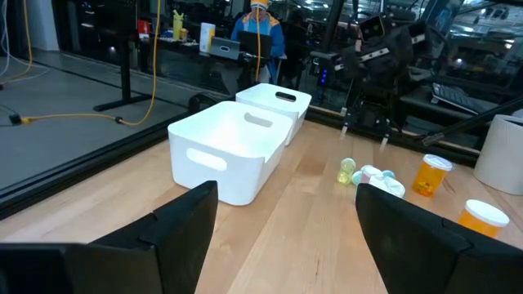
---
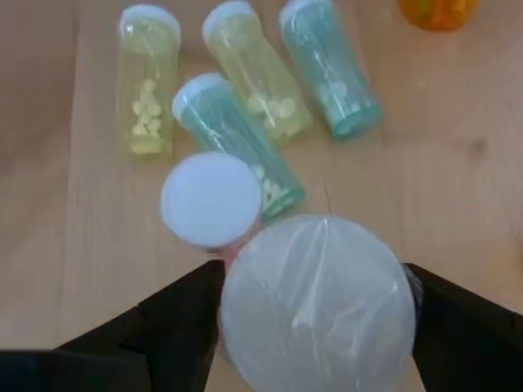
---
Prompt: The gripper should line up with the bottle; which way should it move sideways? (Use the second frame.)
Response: left

